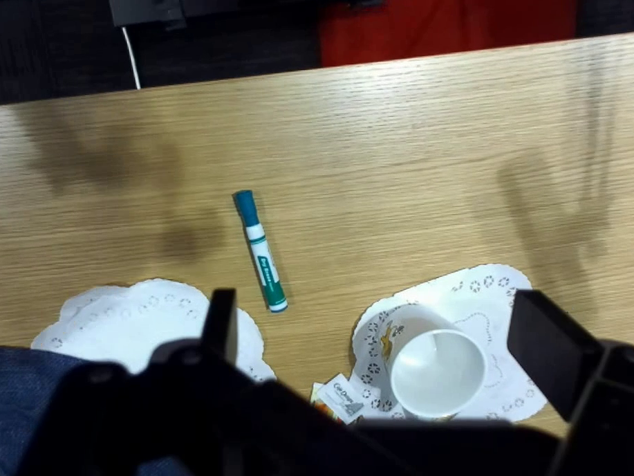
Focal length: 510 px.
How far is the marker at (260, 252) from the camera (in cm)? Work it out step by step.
Actual size ~ 13.3 cm
Opposite edges: (241, 190), (279, 311)
Size in pixels = sqrt((279 - 241)**2 + (311 - 190)**2) = 127 px
Distance from the camera = focal length * actual size / size in pixels = 510 * 13.3 / 127 = 53.4 cm
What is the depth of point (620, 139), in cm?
52.5
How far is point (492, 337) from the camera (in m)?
0.577
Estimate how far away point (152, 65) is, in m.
1.168
